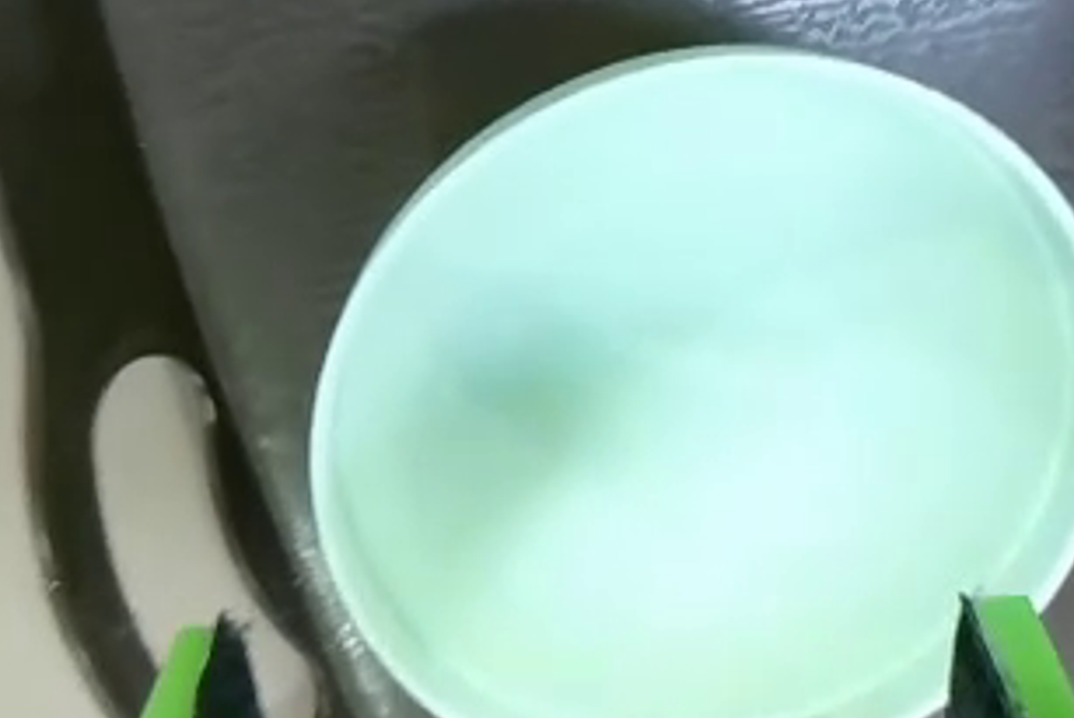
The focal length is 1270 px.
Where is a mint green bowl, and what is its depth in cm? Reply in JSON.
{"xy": [725, 373], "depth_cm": 21.5}
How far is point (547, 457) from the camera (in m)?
0.216
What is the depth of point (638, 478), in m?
0.219
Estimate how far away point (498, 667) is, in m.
0.193
